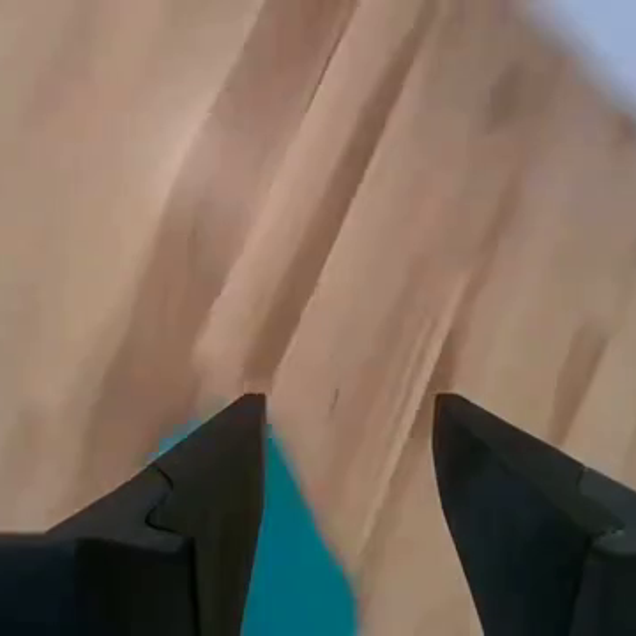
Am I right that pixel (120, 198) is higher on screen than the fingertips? Yes.
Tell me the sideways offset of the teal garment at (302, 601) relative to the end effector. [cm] Left 1.1 centimetres.
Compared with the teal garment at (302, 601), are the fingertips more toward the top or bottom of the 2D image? Top.
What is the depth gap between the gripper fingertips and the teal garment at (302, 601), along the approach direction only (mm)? Roughly 133 millimetres.
